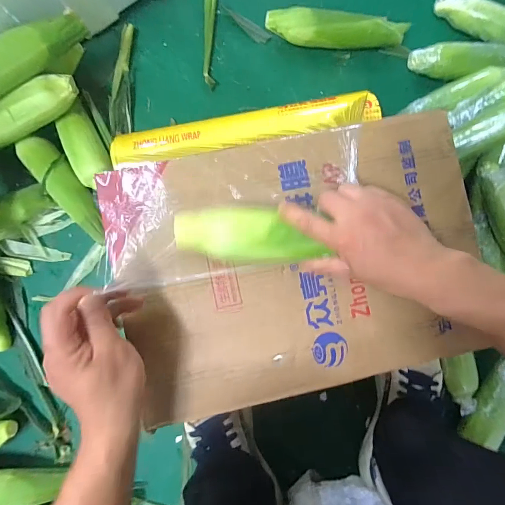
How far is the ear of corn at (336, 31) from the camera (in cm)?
57.4
